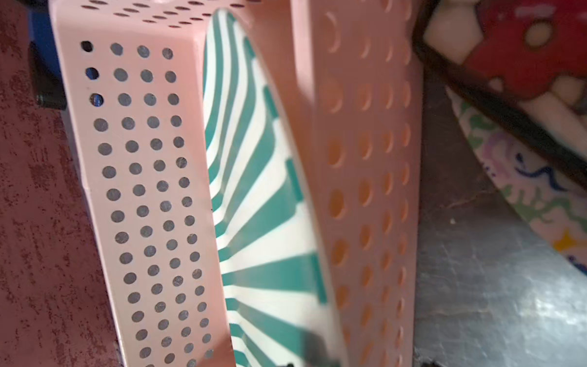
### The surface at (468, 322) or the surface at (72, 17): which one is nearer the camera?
the surface at (468, 322)

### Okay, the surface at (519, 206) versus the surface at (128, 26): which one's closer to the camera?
the surface at (519, 206)

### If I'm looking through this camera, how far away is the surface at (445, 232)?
around 5.7 inches

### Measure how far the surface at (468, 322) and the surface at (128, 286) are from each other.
around 8.8 inches

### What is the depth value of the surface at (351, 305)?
around 4.3 inches

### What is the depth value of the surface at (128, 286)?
around 9.9 inches

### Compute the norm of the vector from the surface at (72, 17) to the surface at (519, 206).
around 9.7 inches

